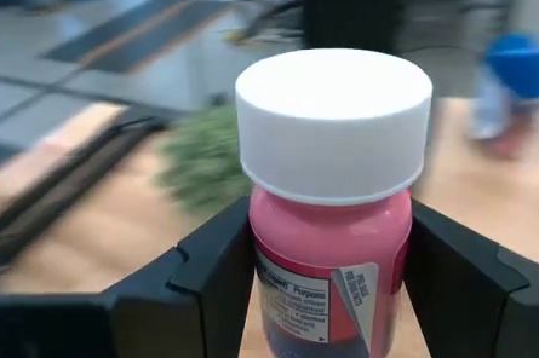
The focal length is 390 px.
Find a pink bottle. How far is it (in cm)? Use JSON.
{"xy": [334, 103], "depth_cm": 6.9}
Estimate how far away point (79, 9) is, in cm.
390.1
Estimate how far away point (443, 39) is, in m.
2.618
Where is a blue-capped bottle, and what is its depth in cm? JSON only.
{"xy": [515, 76], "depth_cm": 29.5}
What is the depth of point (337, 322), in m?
0.085
